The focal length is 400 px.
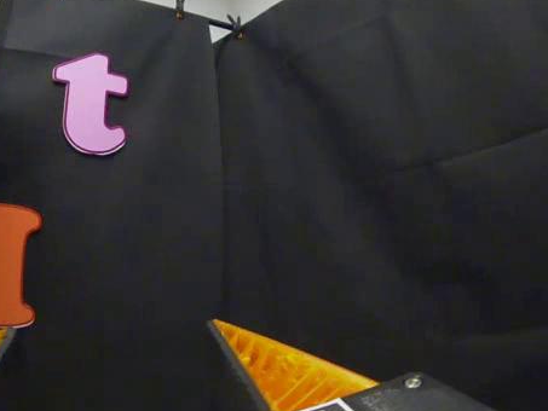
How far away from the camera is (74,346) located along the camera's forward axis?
68.5 centimetres

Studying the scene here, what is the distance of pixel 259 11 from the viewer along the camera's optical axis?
57.32 inches

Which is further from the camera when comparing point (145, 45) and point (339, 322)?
point (145, 45)

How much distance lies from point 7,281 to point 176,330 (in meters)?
0.386

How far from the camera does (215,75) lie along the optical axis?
0.993m

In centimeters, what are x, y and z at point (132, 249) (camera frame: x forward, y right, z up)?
(79.3, -29.8, -11.3)

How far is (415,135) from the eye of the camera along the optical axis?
0.660 m

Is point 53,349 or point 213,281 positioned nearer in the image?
point 53,349

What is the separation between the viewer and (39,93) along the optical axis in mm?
706

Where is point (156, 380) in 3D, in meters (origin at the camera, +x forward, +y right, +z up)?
(0.774, -0.216, -0.456)

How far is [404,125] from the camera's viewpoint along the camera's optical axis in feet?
2.209

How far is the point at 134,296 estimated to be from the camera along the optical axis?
0.778 meters

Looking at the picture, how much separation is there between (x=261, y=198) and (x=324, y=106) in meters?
0.280

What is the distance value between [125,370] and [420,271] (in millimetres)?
625

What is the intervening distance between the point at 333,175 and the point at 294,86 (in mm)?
271

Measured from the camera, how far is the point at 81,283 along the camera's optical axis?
0.719 meters

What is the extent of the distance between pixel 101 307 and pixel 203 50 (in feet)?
2.632

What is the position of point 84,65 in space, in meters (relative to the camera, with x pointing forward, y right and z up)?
(0.775, -0.434, 0.378)

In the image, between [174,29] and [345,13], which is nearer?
[345,13]

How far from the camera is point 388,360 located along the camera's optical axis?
2.112 feet

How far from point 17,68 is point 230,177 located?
0.600 meters
